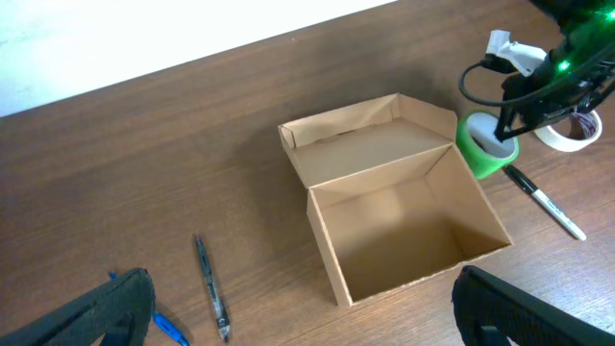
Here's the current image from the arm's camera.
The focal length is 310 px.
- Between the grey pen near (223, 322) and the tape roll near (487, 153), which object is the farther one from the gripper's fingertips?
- the tape roll
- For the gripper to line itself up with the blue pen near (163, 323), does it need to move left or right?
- left
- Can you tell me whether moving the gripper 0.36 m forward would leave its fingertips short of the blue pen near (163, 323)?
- no
